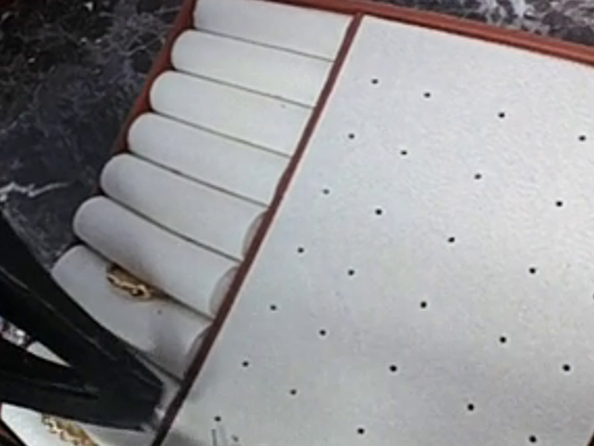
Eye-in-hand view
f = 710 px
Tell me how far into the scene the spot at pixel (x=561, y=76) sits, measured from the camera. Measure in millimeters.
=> 145mm
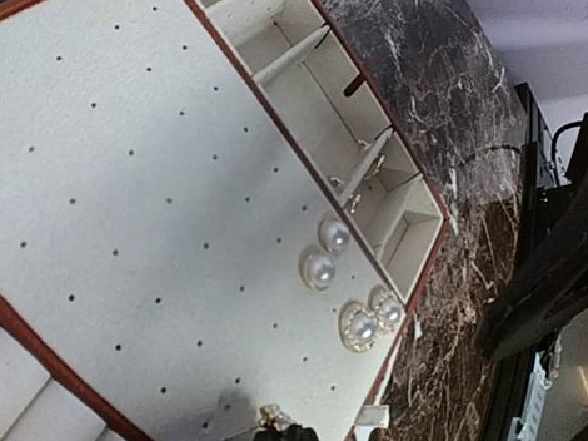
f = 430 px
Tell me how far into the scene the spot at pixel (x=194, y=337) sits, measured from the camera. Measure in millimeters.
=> 95mm
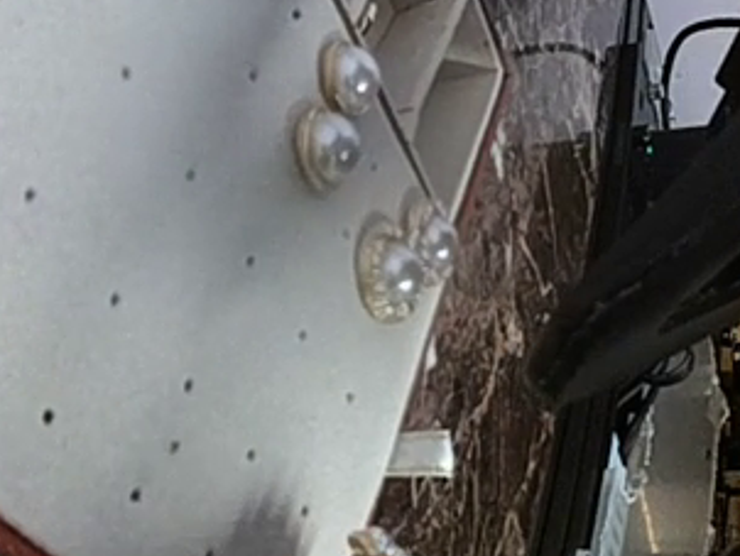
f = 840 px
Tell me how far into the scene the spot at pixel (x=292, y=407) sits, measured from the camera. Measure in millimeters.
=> 109mm
